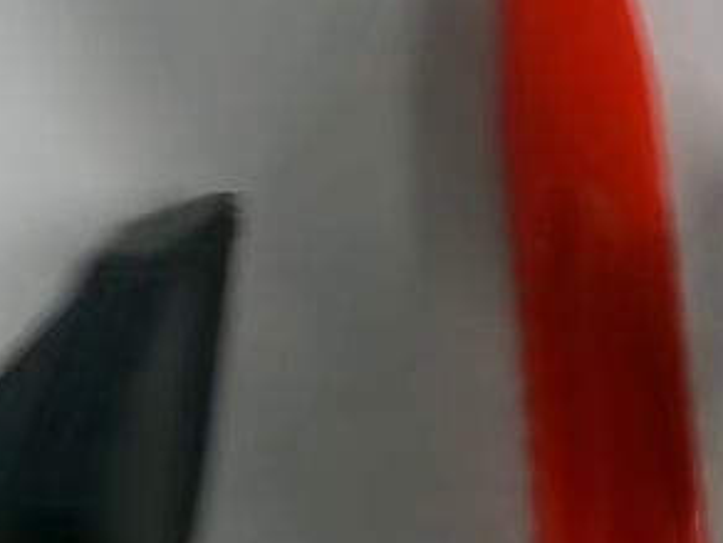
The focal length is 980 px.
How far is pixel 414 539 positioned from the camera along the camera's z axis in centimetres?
9.6

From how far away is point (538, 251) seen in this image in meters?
0.097

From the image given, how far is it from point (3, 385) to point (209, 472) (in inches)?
1.01

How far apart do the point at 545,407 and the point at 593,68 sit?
0.034 meters

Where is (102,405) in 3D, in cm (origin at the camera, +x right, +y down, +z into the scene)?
(-1.8, 0.9, 7.1)

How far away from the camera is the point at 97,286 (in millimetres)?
80

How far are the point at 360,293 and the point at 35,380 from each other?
36 millimetres

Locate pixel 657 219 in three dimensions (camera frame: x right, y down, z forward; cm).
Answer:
(3.0, -0.5, 9.7)

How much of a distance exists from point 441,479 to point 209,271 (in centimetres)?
3.0

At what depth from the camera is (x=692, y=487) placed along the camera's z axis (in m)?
0.094

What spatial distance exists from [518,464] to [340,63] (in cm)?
4.5

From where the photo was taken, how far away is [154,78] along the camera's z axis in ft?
0.338

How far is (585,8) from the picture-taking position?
0.321 feet

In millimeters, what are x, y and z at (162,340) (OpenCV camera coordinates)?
(-15, 5, 77)

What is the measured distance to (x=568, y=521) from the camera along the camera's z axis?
3.70 inches

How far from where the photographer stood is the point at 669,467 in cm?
9.3

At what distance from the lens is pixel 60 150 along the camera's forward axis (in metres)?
0.102

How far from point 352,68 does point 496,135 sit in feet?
0.055
